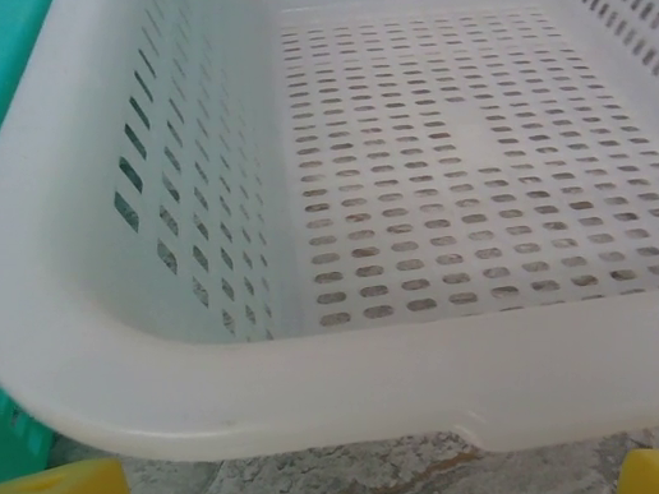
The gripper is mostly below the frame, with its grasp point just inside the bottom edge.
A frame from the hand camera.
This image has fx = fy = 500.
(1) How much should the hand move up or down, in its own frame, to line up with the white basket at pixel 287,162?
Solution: Up 0.028 m
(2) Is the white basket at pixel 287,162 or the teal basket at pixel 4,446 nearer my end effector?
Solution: The teal basket
